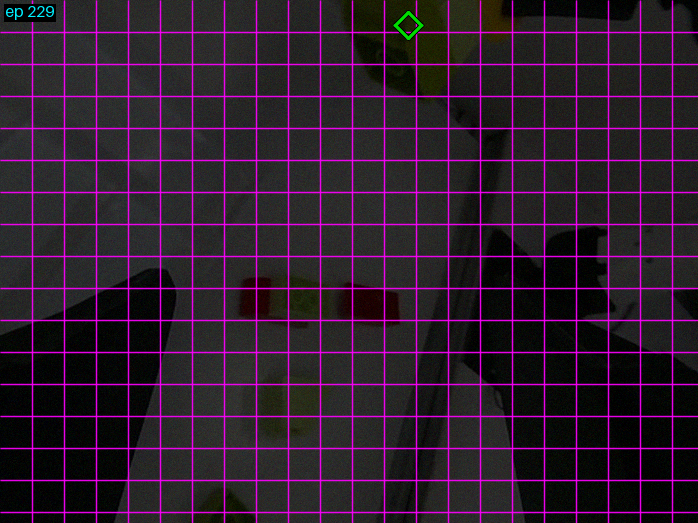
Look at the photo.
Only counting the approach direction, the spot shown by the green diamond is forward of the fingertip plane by 9 cm.
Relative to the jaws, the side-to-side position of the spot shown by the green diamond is 3 cm right.
